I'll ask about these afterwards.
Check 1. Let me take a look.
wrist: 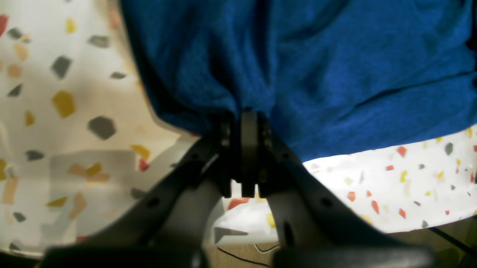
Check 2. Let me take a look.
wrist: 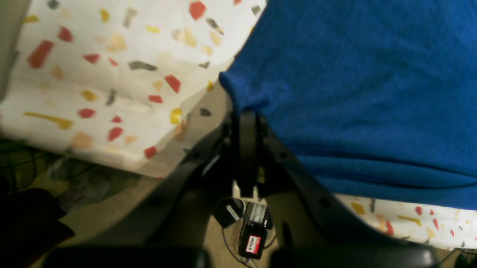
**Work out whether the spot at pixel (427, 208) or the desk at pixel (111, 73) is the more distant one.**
spot at pixel (427, 208)

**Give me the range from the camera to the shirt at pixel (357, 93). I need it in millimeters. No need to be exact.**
164

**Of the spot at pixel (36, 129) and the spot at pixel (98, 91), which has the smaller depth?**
spot at pixel (36, 129)

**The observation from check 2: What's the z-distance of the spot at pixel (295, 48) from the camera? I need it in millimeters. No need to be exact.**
155

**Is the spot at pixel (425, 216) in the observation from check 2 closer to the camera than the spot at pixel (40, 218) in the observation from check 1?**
nope

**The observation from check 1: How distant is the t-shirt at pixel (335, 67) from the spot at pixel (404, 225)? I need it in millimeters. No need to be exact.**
170

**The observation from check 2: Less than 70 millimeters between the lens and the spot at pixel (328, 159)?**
nope

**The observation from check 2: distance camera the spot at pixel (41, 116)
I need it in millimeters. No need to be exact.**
131

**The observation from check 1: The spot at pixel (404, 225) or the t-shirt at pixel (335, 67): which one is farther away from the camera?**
spot at pixel (404, 225)

